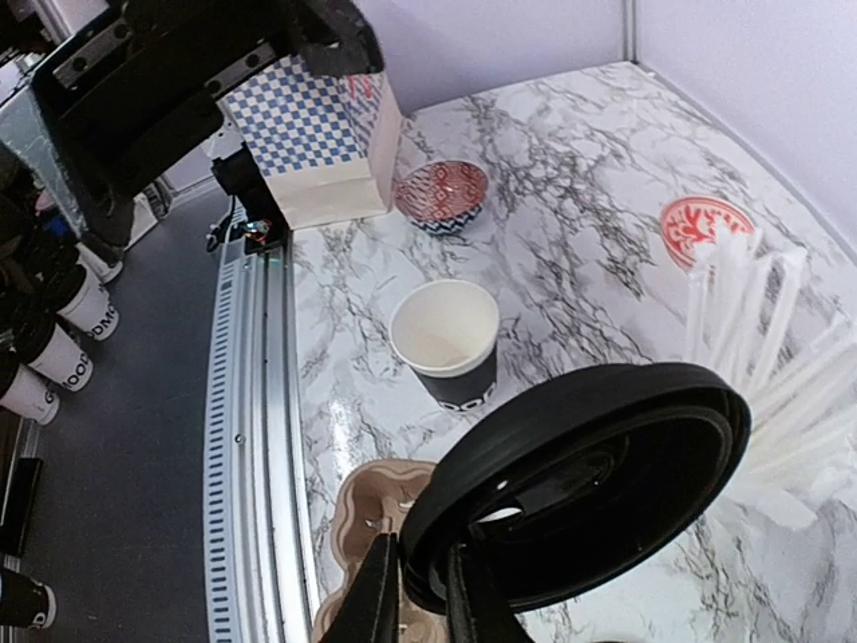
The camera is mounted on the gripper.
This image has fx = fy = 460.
The width across the red-patterned bowl at pixel [442, 194] works out to 4.5 inches.
In the comparison between the cup at pixel [445, 327] and the red-patterned bowl at pixel [442, 194], the closer to the camera is the cup.
The camera sees the lid at pixel [591, 469] at a depth of 4.8 inches.
